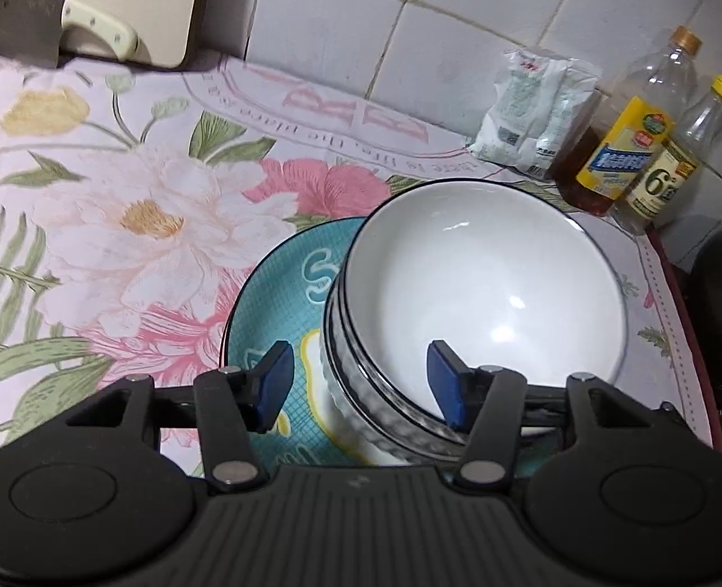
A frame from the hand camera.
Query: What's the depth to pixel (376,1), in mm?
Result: Maybe 357 millimetres.
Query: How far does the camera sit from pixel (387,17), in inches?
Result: The camera is 14.6 inches from pixel (387,17).
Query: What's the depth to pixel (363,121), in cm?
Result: Pixel (363,121) sits about 41.9 centimetres away.
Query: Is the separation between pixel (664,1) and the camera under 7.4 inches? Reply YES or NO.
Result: NO
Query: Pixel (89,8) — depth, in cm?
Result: 29.5 centimetres or so.
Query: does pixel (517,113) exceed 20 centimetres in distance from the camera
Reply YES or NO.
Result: YES
